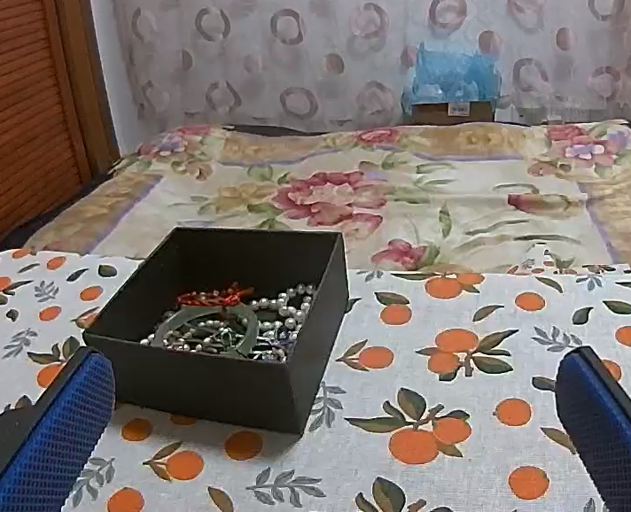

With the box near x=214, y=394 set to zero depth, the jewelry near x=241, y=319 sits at 2.4 inches.
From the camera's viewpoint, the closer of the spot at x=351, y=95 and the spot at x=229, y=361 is the spot at x=229, y=361.
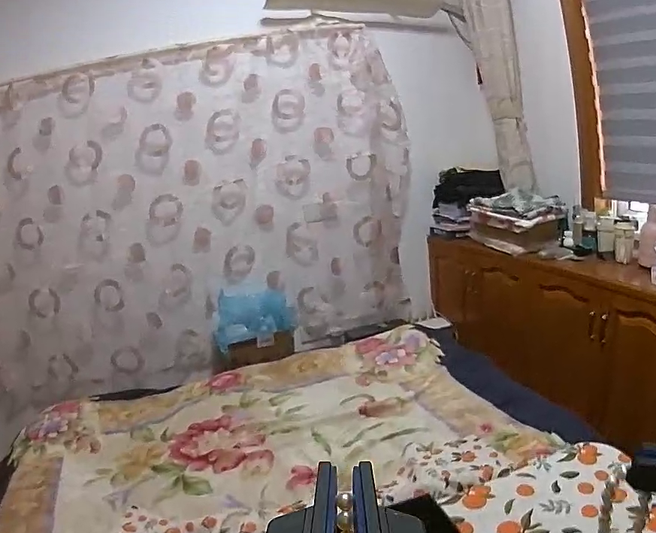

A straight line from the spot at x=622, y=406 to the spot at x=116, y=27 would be 102.5 inches long.
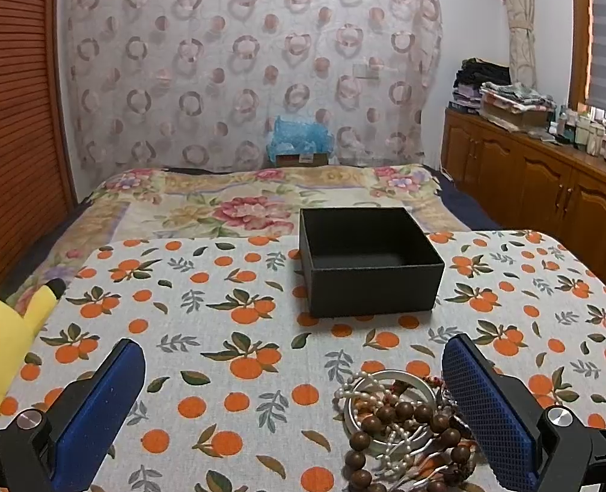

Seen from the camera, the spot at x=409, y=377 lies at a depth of 10.6 inches.
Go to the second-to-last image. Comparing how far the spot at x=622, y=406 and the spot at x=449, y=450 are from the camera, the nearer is the spot at x=449, y=450.
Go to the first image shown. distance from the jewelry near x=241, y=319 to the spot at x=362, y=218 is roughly 30.4 inches
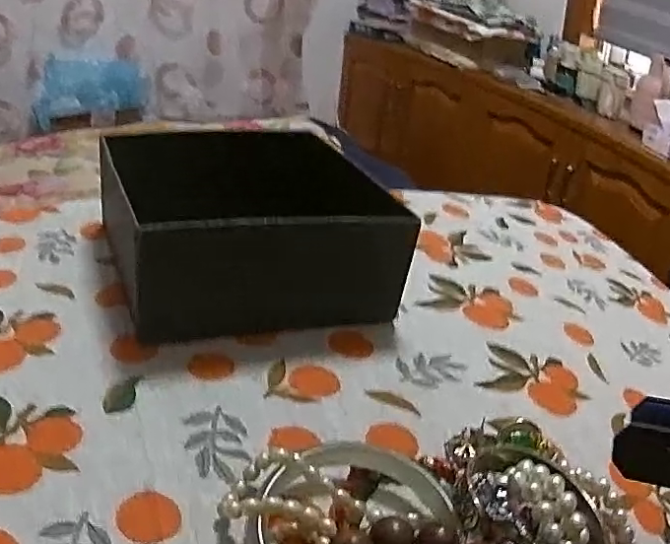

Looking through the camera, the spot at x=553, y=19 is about 76.4 inches away.
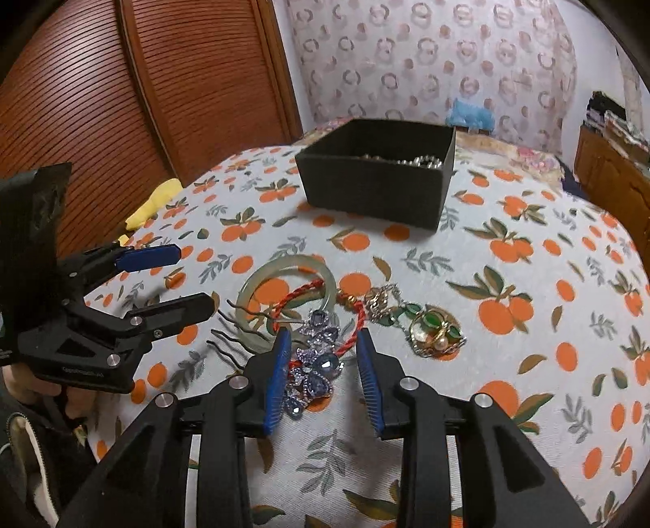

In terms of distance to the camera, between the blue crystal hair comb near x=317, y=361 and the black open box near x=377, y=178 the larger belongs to the black open box.
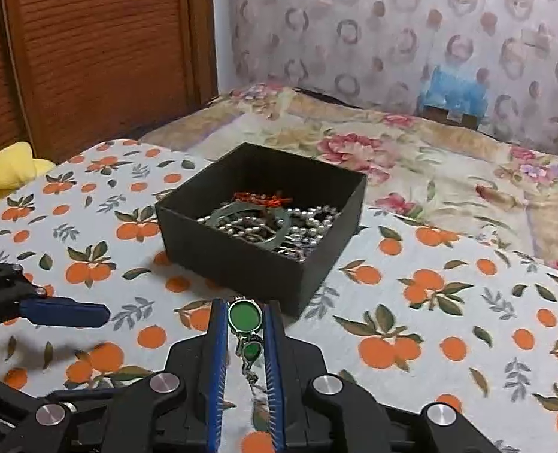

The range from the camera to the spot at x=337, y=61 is 78.4 inches.
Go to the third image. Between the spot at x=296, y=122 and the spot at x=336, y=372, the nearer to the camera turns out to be the spot at x=336, y=372.
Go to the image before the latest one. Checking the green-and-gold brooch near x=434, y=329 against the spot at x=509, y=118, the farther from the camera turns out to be the spot at x=509, y=118.
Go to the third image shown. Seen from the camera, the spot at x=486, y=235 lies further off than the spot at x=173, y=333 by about 6.9 inches.
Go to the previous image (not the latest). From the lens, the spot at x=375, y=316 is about 5.9 inches away.
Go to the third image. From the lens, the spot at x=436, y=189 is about 57.5 inches away.
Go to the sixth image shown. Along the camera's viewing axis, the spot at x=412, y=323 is 10.0 inches out.
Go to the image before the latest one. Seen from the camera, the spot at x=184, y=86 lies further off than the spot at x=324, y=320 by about 19.0 inches.
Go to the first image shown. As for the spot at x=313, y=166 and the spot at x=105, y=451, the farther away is the spot at x=313, y=166.
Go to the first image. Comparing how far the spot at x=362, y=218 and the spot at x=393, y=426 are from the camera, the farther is the spot at x=362, y=218.
